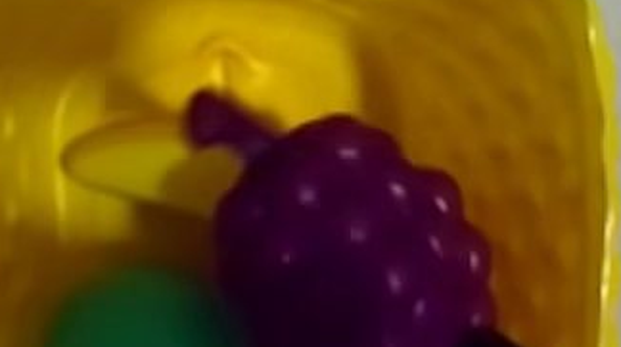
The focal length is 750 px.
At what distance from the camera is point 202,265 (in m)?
0.260

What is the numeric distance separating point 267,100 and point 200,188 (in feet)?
0.147

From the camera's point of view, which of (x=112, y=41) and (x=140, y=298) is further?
(x=112, y=41)

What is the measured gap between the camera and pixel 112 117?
26.1cm

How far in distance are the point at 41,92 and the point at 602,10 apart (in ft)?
0.746

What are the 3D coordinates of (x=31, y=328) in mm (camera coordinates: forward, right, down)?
(233, -93, 53)

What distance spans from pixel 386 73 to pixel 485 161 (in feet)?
0.176

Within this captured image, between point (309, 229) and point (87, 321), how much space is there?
7.3 centimetres

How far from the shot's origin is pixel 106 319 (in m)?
0.213

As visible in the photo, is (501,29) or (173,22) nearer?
(501,29)

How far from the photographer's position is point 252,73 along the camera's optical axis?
270 mm

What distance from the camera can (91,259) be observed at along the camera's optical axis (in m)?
0.256

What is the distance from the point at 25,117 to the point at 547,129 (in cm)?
16.6

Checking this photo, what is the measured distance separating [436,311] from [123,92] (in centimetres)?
13.5

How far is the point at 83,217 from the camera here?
257 millimetres

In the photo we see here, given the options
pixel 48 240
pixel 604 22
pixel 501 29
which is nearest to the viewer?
pixel 501 29

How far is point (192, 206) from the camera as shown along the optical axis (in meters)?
0.249

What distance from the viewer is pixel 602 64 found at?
17.9 cm

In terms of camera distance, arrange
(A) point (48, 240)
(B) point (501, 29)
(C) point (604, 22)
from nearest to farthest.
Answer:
(B) point (501, 29) → (A) point (48, 240) → (C) point (604, 22)

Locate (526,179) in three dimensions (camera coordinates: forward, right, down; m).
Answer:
(0.212, 0.064, 0.002)

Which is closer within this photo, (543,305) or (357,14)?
(543,305)

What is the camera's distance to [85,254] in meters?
0.256

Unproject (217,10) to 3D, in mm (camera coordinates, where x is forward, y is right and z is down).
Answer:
(257, -32, -58)
